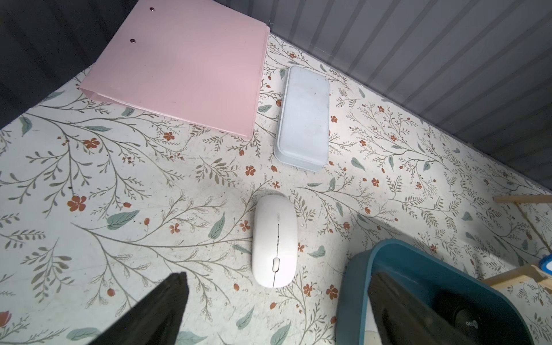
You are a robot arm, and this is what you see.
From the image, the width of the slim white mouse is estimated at 2.3 inches.
